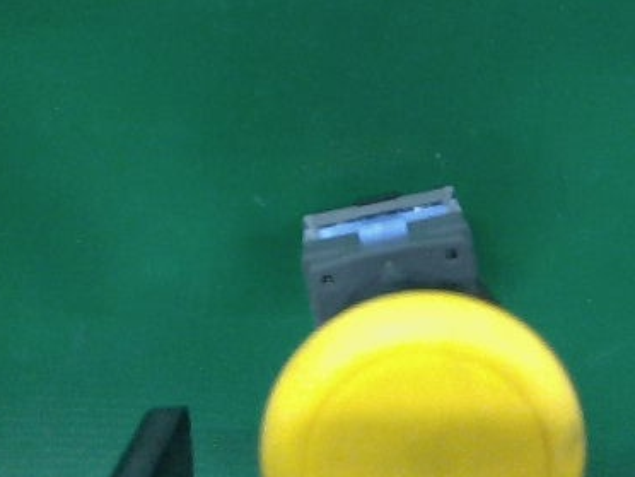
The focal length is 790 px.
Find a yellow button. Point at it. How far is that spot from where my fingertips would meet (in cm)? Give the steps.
Where the fingertips would meet: at (425, 421), depth ≈ 16.0 cm
Yellow button: at (425, 421), depth ≈ 12.0 cm
Forward = object depth - fingertip depth = 12.0 - 16.0 = -4.0 cm
Right of the fingertips ≈ -0.3 cm
Down from the fingertips ≈ -1.4 cm
Total distance = √(forward² + right² + down²) = √((-4.0)² + (-0.3)² + (-1.4)²) = 4.2 cm
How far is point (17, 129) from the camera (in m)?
0.155
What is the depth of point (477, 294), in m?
0.148
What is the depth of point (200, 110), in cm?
15.9
